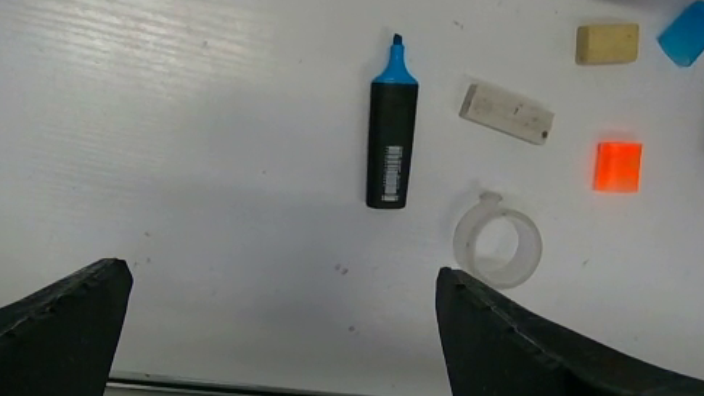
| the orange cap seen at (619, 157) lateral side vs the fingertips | right |
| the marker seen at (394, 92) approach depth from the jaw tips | 17 centimetres |
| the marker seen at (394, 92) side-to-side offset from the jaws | right 6 centimetres |
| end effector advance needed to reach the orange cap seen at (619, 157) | 17 centimetres |
